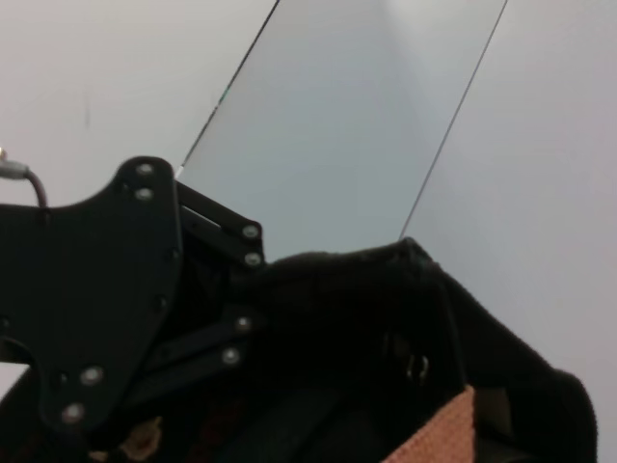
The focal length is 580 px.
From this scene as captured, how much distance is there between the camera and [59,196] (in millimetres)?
709

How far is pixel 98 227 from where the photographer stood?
15.5cm

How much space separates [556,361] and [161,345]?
42.7 centimetres

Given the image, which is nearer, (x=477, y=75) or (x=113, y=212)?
(x=113, y=212)

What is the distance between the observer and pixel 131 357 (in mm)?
136

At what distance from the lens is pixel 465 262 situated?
0.56 metres

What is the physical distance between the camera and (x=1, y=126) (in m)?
0.65

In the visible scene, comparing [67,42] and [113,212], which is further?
[67,42]

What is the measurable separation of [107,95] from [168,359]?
66.0 centimetres

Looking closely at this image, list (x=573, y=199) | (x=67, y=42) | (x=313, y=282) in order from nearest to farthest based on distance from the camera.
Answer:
(x=313, y=282) → (x=573, y=199) → (x=67, y=42)

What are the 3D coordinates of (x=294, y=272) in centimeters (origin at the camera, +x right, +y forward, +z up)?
(-0.5, 13.7, -0.9)

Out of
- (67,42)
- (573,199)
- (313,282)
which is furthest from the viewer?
(67,42)

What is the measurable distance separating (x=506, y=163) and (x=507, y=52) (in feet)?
0.47

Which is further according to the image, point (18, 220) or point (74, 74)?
point (74, 74)

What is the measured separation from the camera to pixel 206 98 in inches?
32.42

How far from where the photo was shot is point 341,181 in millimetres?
680

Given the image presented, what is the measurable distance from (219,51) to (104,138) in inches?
8.19

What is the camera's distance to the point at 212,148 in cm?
80.6

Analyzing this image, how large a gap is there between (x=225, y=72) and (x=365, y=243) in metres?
0.37

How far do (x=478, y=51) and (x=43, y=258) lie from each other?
2.028 feet

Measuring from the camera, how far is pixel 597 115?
56.9cm

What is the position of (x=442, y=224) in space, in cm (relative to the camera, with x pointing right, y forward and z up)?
(13.0, 59.5, 0.9)

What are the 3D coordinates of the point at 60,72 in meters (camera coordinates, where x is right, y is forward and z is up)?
(-0.296, 0.686, 0.186)
